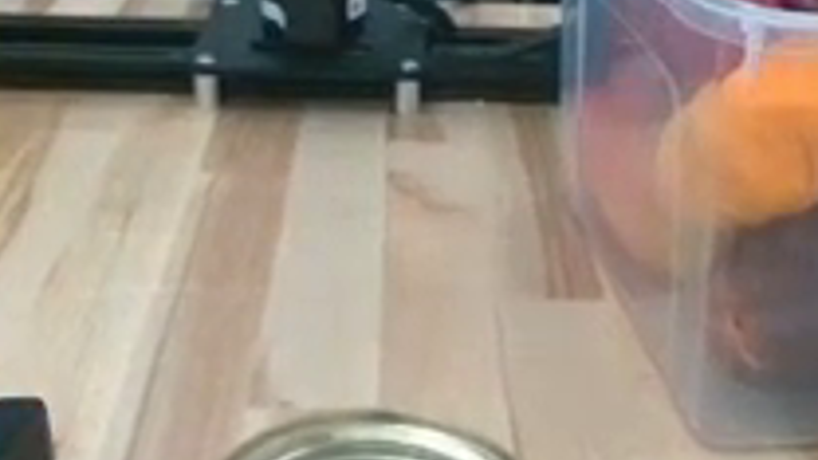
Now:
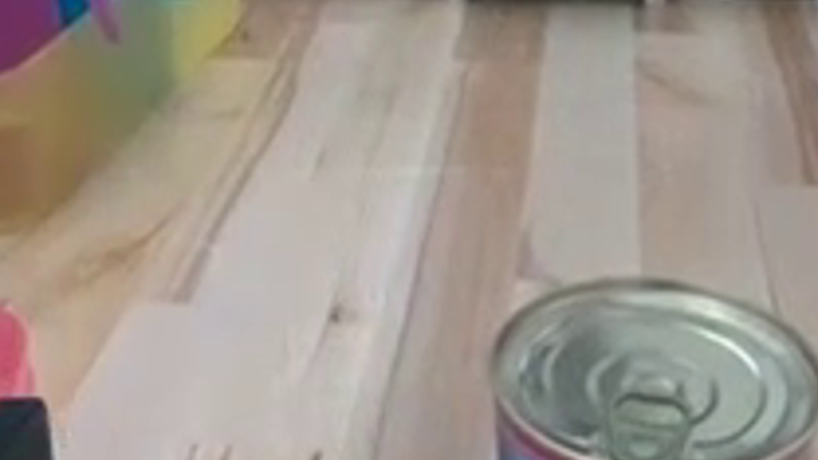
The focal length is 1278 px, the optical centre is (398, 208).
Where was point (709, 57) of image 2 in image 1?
[460, 165]
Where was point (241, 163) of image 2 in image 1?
out of view
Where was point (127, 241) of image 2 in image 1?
out of view
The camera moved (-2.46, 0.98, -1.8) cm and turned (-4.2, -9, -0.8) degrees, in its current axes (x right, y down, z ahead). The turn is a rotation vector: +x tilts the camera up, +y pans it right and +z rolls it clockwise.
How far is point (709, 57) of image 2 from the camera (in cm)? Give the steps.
In image 1: (460, 165)
Lens distortion: small
With the camera's turn undone = (460, 165) rotated by (4.2, 9, 0.8) degrees = (667, 71)
Parallax in x = 667 - 709 = -42 px
Pixels from centre = 667 - 398 = 269 px
Depth = (focal length · move right - pixels from centre · move ahead) / parallax = (1278 · (-2.46) - 269 · (-1.8)) / (-42) = (-3143.88 - (-484.2)) / (-42) = -2659.68 / (-42) = 63.3 cm
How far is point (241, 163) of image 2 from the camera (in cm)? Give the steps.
In image 1: out of view, so can't triangulate
Depth by eye ≈ 54.1 cm
